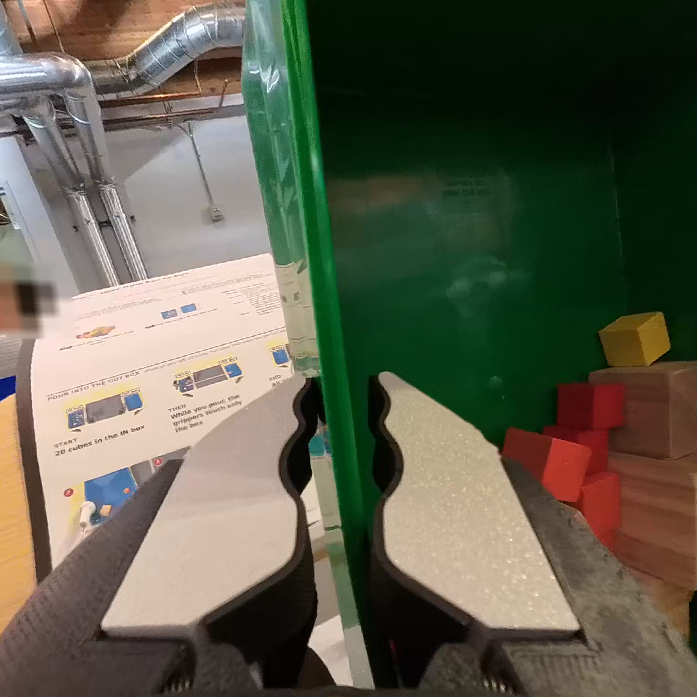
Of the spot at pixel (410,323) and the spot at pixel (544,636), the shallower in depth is the spot at pixel (544,636).
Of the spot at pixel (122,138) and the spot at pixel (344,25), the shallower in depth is the spot at pixel (344,25).
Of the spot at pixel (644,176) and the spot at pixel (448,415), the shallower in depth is the spot at pixel (448,415).
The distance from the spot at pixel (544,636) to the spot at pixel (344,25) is 19.5 centimetres.
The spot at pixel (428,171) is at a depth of 21.0 centimetres.
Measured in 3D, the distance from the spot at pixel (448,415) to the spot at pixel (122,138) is 493.4 centimetres.
